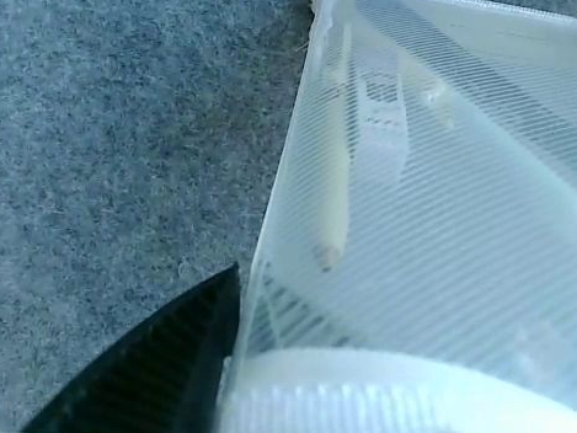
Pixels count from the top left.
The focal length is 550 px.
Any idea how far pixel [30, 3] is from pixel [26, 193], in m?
0.09 metres

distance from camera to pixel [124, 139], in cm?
28 centimetres

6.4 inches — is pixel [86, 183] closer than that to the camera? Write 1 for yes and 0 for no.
0

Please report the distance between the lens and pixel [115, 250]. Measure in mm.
279 millimetres

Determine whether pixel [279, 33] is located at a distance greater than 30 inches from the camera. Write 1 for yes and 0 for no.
0

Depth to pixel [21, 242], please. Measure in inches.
11 inches

